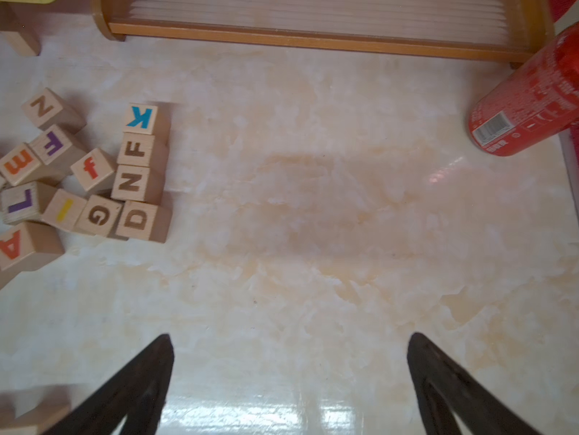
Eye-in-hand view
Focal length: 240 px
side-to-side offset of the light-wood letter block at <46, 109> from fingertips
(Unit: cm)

left by 23 cm

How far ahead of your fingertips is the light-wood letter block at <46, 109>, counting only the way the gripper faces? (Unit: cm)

19 cm

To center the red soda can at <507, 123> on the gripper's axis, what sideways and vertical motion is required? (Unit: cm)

right by 21 cm, up by 6 cm

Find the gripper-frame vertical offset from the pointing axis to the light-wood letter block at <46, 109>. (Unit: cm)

up by 7 cm

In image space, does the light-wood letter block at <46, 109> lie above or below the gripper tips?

above

